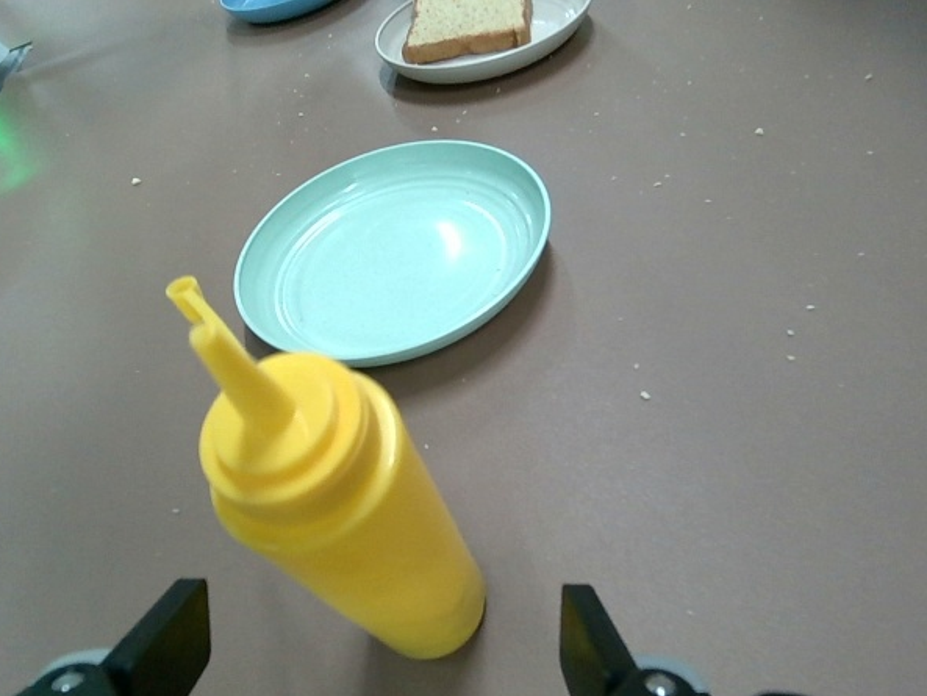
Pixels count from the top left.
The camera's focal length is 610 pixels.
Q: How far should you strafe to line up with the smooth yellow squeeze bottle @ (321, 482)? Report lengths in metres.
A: 0.011 m left
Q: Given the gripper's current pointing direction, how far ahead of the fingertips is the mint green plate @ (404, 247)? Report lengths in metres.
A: Approx. 0.242 m
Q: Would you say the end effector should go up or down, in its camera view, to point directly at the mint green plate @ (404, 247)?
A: Up
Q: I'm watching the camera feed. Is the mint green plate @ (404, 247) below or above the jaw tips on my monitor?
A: Above
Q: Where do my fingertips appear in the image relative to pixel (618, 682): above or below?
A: Above
